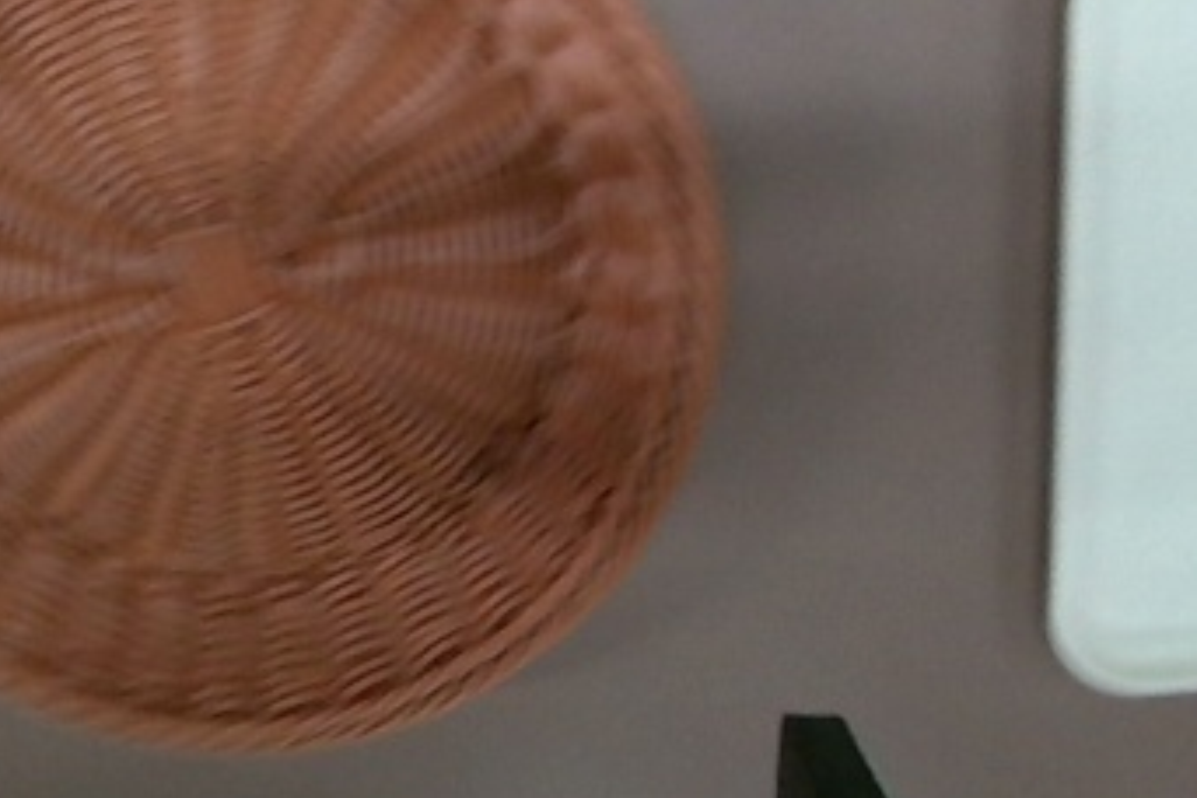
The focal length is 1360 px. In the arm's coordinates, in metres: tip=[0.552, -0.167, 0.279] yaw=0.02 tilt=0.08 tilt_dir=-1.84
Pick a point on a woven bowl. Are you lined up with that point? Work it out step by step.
Woven bowl: at (204, 260)
Spot straight below the gripper: (464, 255)
Gap right in the image ≈ -0.081 m
Gap up in the image ≈ 0.000 m
Image right, in the arm's axes = (cos(yaw), sin(yaw)) = (cos(0.02), sin(0.02)) = (1.000, 0.020)
Image up, in the arm's axes = (-sin(yaw), cos(yaw)) = (-0.020, 1.000)
Move = gap right · image right + gap up · image up = -0.081 · (1.000, 0.020) + 0.000 · (-0.020, 1.000) = (-0.081, -0.002) m
Goal = tip + move = (0.552, -0.167) + (-0.081, -0.002) = (0.471, -0.169) m
Length of the move = √((-0.081)² + (-0.002)²) = 0.081 m
Lined up (within 0.02 m)? 0.081 ≥ 0.02, so no
